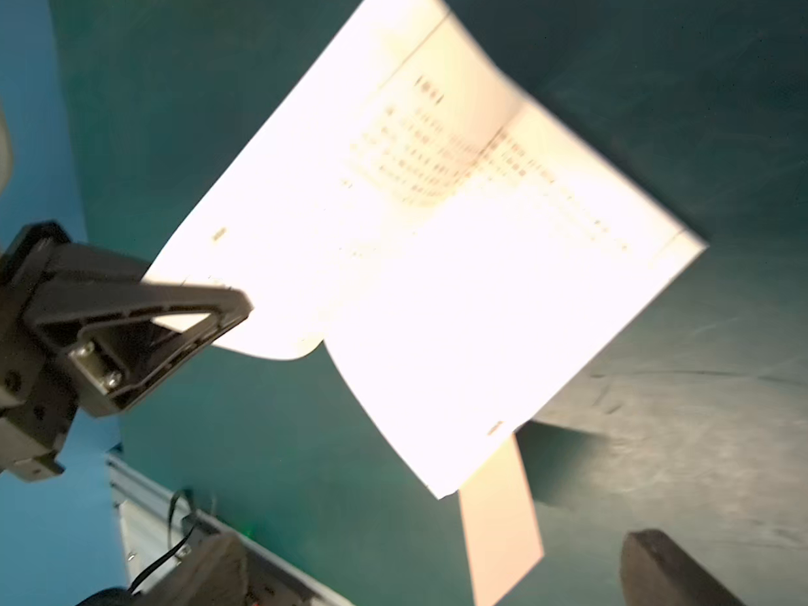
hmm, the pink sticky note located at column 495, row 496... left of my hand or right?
Right.
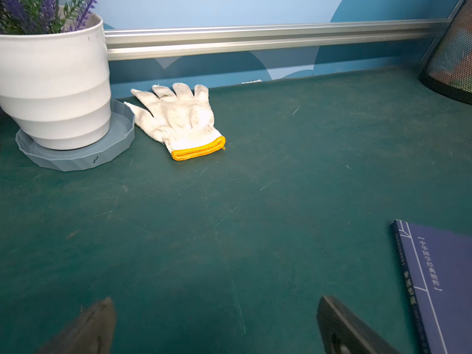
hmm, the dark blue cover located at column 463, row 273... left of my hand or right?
Right.
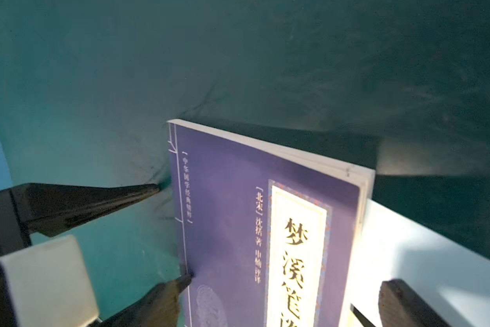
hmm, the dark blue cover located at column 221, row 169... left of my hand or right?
Left.
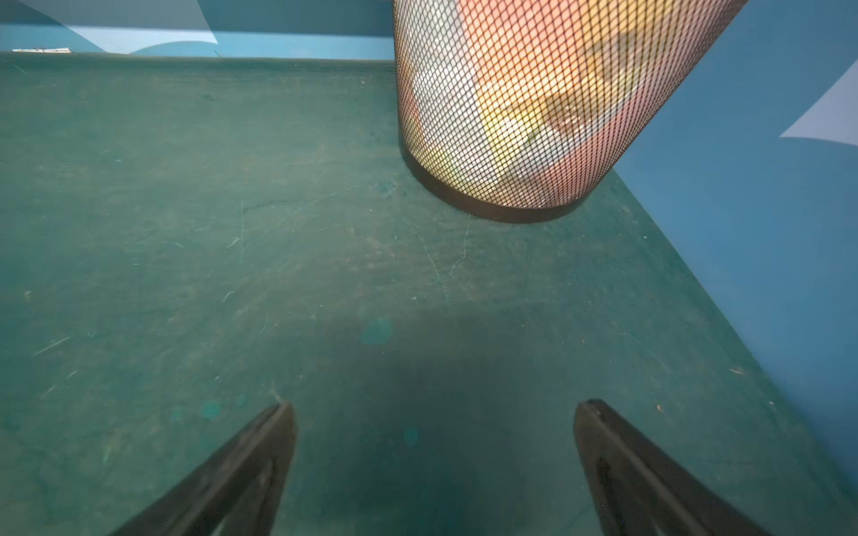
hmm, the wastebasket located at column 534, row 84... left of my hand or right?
Right.
